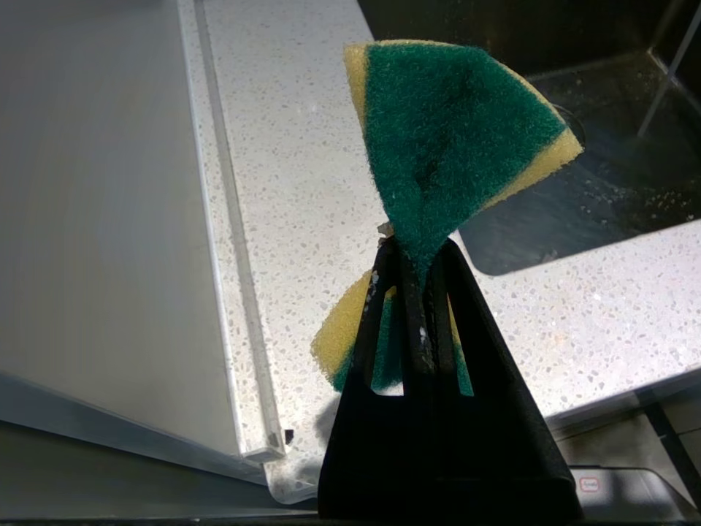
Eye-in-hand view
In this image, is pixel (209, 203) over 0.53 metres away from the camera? no
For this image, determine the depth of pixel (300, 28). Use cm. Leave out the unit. 48.4
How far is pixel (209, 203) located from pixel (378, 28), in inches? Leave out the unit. 15.6
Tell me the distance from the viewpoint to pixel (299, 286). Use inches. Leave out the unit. 13.7
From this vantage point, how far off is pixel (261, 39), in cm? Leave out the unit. 47.6
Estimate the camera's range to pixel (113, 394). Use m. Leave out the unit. 0.142
